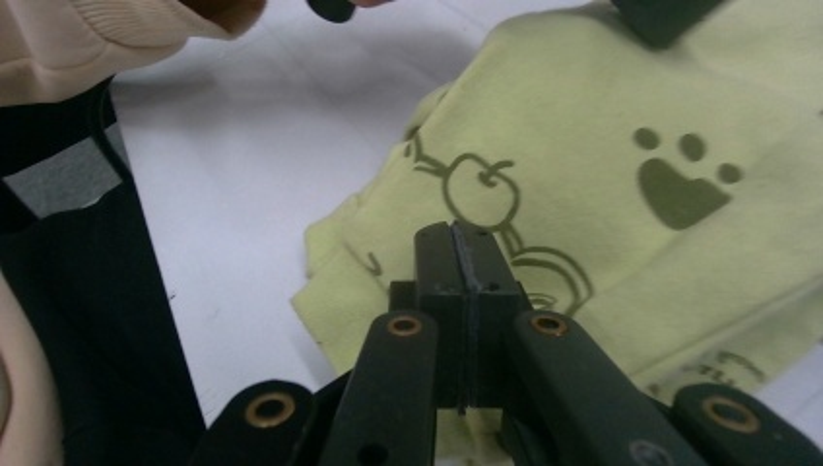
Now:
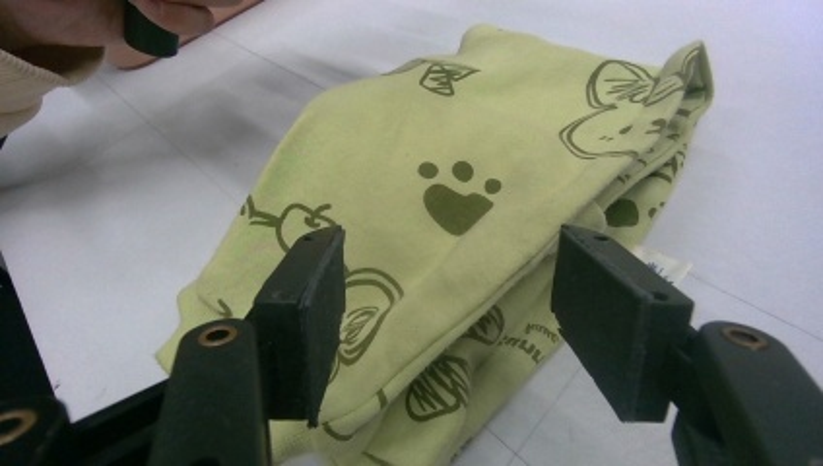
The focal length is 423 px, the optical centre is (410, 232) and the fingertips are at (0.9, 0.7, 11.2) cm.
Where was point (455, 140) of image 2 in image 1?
[683, 105]
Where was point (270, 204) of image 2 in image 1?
[440, 149]
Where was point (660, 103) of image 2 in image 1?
out of view
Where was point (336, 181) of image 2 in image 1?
[525, 134]
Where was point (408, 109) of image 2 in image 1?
[623, 57]
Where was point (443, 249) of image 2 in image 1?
[655, 243]
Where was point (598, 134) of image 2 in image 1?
out of view
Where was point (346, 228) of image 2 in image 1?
[530, 194]
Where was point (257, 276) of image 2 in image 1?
[413, 232]
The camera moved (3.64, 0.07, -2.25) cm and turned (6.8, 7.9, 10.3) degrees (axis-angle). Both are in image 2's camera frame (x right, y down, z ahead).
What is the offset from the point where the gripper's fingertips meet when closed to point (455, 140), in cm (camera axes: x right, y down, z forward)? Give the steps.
Match in image 1: (683, 105)
Lens distortion: small
Corrected for the turn = (683, 105) rotated by (-6.8, -7.9, -10.3) degrees = (580, 128)
Parallax in x = 580 - 455 = 125 px
Pixels from centre = 580 - 410 = 170 px
Depth = (focal length * move right - pixels from centre * move ahead) / parallax = (423 * 3.64 - 170 * (-2.25)) / 125 = (1539.72 - (-382.5)) / 125 = 1922.22 / 125 = 15.4 cm
Right of the camera = (x - centre x) * depth / focal length = (455 - 410) * 15.4 / 423 = 1.6 cm
Down from the camera = (y - centre y) * depth / focal length = (140 - 232) * 15.4 / 423 = -3.3 cm
From the fingertips = (right, down, depth) - fingertips = (1.6, -3.3, 15.4) - (0.9, 0.7, 11.2) = (0.7, -4.0, 4.2) cm
Between the fingers? no
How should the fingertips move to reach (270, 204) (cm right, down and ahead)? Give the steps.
Match in image 1: (440, 149)
Lens distortion: small
Corrected for the turn = (440, 149) rotated by (-6.8, -7.9, -10.3) degrees = (371, 201)
Parallax in x = 371 - 270 = 101 px
Pixels from centre = 371 - 410 = -39 px
Depth = (focal length * move right - pixels from centre * move ahead) / parallax = (423 * 3.64 - (-39) * (-2.25)) / 101 = (1539.72 - 87.75) / 101 = 1451.97 / 101 = 14.4 cm
Right of the camera = (x - centre x) * depth / focal length = (270 - 410) * 14.4 / 423 = -4.8 cm
Down from the camera = (y - centre y) * depth / focal length = (204 - 232) * 14.4 / 423 = -1.0 cm
From the fingertips = (right, down, depth) - fingertips = (-4.8, -1.0, 14.4) - (0.9, 0.7, 11.2) = (-5.7, -1.7, 3.2) cm
Between the fingers? no
